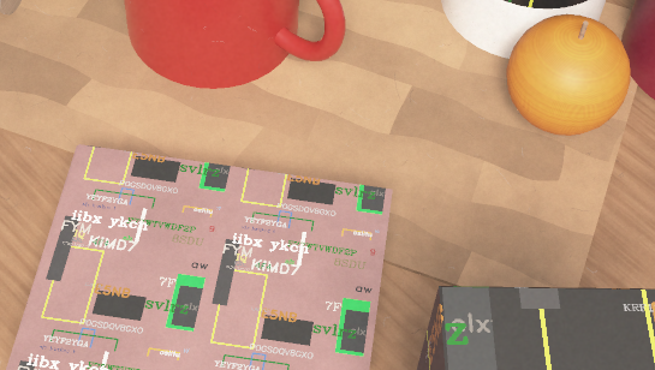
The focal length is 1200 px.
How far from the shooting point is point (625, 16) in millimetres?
657

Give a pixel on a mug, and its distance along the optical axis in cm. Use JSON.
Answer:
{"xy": [220, 0], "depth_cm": 56.1}

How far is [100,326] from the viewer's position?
501 millimetres

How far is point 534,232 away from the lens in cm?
57.4

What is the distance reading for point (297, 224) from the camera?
0.54 meters

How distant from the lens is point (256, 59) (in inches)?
23.80

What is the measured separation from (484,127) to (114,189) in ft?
0.62

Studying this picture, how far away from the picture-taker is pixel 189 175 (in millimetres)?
546

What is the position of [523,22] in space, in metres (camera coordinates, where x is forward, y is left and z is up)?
(0.611, -0.100, 0.083)

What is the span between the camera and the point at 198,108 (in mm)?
605

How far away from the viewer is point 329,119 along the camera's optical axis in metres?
0.61

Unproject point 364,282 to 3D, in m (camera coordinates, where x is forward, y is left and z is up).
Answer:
(0.519, -0.016, -0.042)
